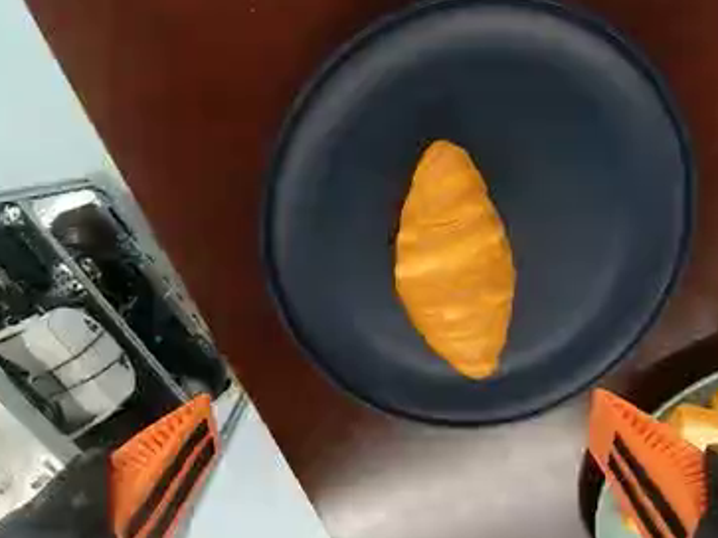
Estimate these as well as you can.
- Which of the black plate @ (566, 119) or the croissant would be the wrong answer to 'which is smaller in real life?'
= the black plate
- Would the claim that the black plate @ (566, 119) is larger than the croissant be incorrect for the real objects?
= no
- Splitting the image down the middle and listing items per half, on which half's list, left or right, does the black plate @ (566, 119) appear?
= right
